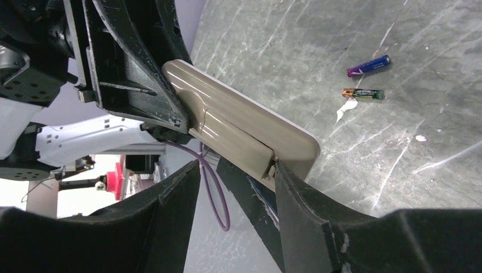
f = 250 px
> Is the slim purple-blue cylindrical battery sitting left or right of the fingertips?
Right!
> What distance is the slim purple-blue cylindrical battery from the camera at? Roughly is fine.
Estimated at 246 mm.
